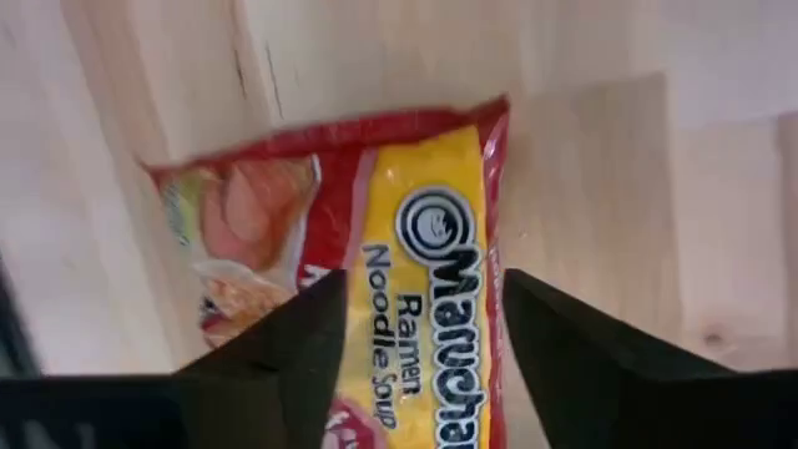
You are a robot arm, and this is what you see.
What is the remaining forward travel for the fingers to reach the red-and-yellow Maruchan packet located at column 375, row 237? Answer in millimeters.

17mm in the pointing direction.

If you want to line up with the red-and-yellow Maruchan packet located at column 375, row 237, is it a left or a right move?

Left for the red-and-yellow Maruchan packet located at column 375, row 237.

